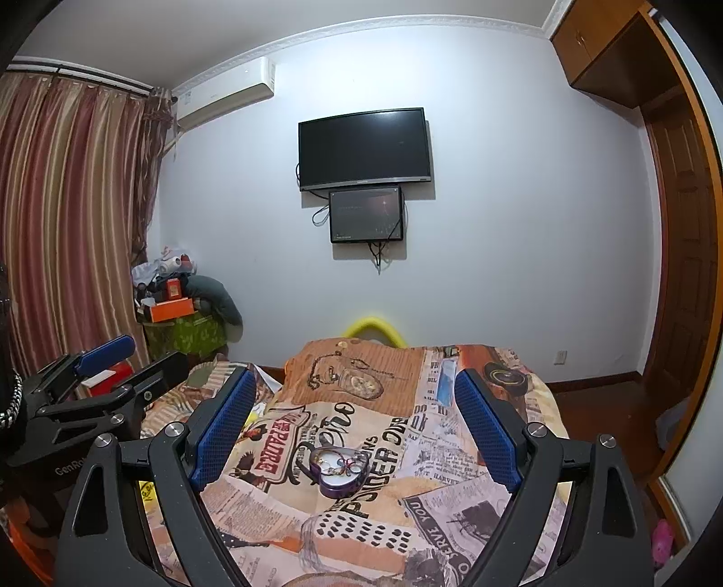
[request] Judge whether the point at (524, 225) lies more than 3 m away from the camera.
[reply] no
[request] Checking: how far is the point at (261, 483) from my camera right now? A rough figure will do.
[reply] It's about 0.36 m away.
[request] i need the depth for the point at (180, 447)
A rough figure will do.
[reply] Estimated at 0.07 m.
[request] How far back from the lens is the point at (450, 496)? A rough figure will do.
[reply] It's about 0.33 m away.
